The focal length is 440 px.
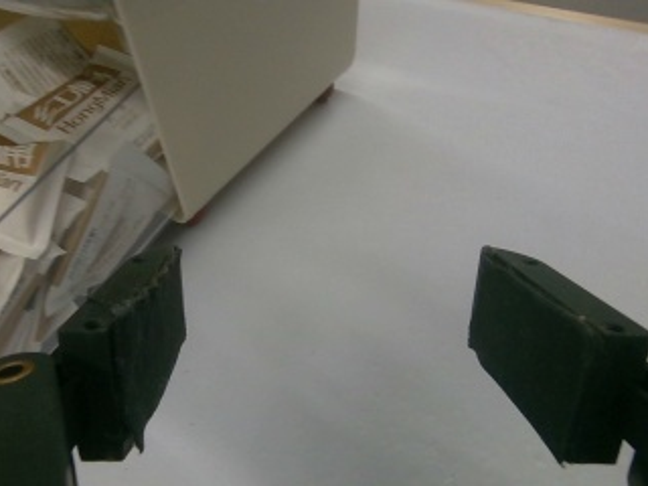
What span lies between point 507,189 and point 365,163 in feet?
0.237

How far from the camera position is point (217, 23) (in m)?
0.153

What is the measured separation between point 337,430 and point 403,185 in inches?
5.02

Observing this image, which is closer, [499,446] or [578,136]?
[499,446]

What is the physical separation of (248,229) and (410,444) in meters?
0.114

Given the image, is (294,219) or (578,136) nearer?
(294,219)

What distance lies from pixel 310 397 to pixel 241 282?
0.058m

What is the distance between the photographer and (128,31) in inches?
4.84

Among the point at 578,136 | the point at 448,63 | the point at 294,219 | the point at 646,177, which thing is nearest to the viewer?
the point at 294,219

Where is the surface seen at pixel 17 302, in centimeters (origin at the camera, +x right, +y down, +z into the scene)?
(-9.9, 1.9, 13.4)

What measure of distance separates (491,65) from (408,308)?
0.681 ft

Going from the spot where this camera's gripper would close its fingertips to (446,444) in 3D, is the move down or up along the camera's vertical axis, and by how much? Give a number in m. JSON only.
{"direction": "down", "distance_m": 0.061}

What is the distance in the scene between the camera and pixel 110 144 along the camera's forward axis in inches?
6.08

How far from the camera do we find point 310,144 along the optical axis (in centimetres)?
24.9

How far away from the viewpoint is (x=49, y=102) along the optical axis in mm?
164

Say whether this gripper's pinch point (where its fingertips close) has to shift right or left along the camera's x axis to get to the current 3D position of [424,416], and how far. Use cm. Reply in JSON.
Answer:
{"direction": "right", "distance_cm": 3.5}

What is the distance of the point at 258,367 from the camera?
6.47 inches

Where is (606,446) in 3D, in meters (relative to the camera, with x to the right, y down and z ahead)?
(0.043, 0.031, 0.071)

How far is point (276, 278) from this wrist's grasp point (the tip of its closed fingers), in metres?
0.081

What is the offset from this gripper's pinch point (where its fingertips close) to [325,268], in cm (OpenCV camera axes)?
(0.1, 0.5, 8.2)

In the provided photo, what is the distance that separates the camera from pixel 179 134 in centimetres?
15.9

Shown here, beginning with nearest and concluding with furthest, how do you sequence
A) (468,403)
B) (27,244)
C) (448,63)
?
(27,244), (468,403), (448,63)

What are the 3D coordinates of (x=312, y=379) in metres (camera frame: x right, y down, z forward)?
(-0.004, 0.050, 0.162)

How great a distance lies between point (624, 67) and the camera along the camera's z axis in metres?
0.307

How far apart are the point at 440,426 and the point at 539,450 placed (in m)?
0.032

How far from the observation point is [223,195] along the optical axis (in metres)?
0.221
